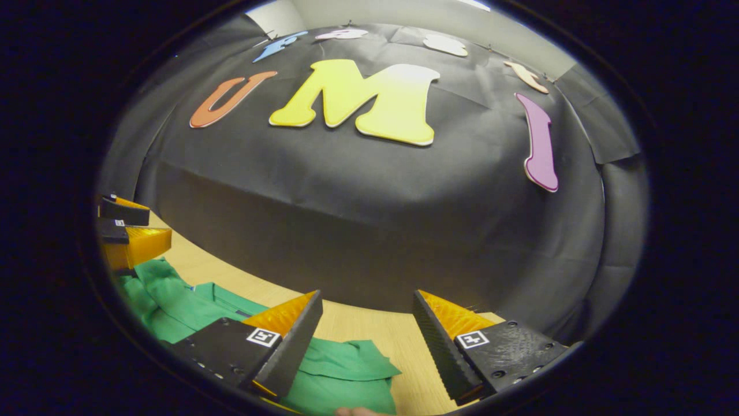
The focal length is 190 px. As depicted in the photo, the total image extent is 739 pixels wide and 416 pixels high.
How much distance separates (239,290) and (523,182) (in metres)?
0.588

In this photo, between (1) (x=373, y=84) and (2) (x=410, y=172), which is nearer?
(2) (x=410, y=172)

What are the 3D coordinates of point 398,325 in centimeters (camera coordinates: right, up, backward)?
(4.7, -22.4, -26.4)

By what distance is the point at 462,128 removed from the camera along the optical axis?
0.291m

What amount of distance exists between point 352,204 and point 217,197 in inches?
10.93

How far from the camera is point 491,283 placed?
11.48 inches

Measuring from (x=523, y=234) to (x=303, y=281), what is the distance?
1.456 ft

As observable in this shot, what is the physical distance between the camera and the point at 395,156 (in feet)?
0.933

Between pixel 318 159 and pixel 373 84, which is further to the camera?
pixel 373 84

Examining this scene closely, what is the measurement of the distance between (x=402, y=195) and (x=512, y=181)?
9.21 inches

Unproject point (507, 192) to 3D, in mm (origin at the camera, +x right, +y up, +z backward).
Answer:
(259, 45, -276)

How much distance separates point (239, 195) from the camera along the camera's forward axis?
0.271 meters

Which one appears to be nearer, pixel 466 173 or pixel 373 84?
pixel 466 173

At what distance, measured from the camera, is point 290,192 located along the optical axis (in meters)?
0.275

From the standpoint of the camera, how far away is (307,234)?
27.8 cm

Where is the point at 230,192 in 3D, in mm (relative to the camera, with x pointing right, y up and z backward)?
(-266, 44, -271)

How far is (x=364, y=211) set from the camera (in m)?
0.275

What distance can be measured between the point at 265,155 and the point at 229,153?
107 millimetres

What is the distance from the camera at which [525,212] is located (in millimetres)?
278

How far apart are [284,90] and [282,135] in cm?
18.7

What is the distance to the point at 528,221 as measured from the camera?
0.914ft
